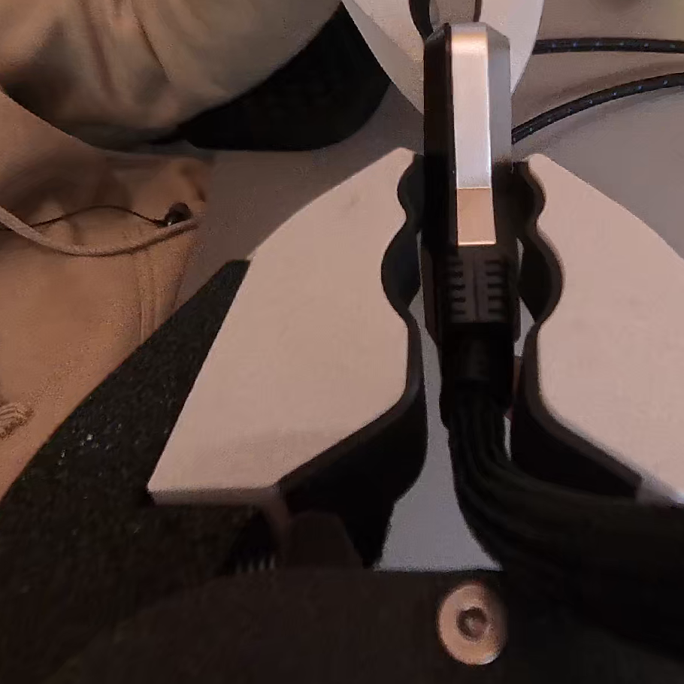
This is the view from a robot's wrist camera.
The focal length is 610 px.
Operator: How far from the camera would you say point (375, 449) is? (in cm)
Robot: Approximately 7.3 cm
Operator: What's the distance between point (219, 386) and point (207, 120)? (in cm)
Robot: Approximately 40.4 cm
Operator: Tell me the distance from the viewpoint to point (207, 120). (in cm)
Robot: Approximately 44.2 cm
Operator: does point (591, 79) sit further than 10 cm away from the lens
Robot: Yes
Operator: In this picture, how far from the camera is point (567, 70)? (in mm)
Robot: Approximately 313 mm
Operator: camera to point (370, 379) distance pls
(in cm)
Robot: Approximately 7.9 cm
